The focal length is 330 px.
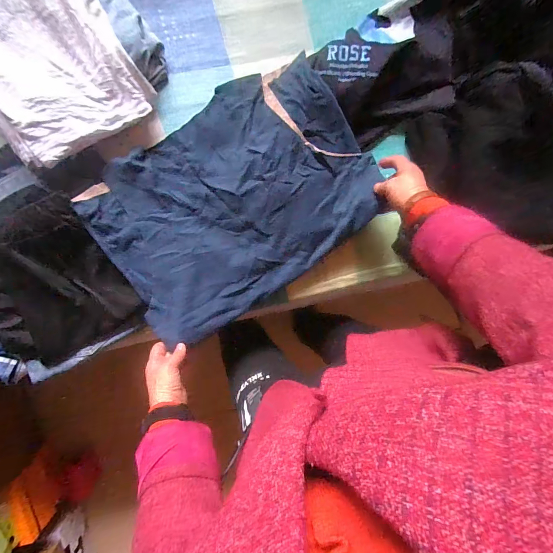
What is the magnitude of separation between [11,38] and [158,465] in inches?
23.77

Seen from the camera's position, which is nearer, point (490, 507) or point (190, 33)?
point (490, 507)

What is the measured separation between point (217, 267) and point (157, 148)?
0.23m

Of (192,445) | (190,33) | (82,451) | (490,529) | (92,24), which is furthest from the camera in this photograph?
(82,451)

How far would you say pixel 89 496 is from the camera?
1219 millimetres

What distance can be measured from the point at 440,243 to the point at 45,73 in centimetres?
59.2

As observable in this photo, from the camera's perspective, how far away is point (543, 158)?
54.0 centimetres

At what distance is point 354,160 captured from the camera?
584mm

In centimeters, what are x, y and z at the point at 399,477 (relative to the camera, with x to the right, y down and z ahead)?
(4.0, 6.6, 10.7)

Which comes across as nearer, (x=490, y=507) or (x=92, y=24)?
(x=490, y=507)

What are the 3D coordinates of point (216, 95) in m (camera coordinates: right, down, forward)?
(-0.105, -0.315, 0.567)

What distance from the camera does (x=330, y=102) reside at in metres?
0.55

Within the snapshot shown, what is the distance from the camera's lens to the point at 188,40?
1.822ft

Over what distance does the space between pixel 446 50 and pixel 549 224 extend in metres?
0.34

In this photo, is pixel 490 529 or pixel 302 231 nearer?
pixel 490 529

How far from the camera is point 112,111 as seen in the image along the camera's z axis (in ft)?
1.70

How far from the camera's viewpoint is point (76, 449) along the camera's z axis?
3.906 ft

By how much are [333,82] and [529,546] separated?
0.61 m

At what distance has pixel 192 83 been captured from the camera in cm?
55.9

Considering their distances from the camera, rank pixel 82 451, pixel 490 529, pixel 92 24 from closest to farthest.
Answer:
pixel 490 529
pixel 92 24
pixel 82 451

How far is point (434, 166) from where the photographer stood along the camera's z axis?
0.62 metres

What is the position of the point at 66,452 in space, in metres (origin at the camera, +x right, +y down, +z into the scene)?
(-0.724, 0.607, 1.129)
